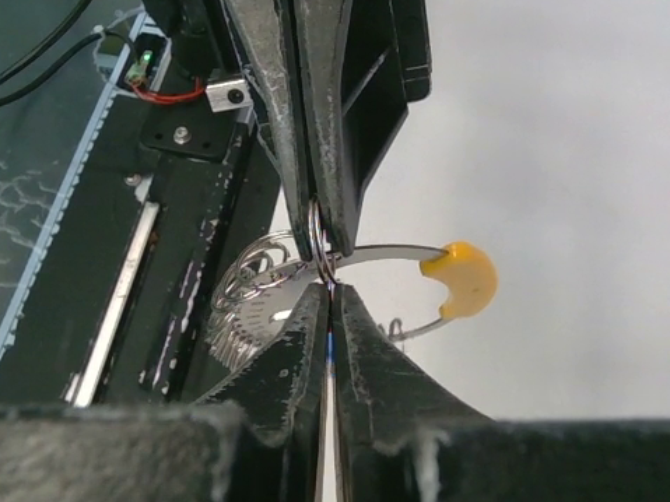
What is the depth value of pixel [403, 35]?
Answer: 190 mm.
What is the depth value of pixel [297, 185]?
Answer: 144 mm.
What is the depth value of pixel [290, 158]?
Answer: 146 mm.
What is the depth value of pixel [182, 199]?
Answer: 473 mm.
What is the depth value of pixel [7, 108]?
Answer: 497 mm.
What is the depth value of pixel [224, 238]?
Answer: 472 mm.
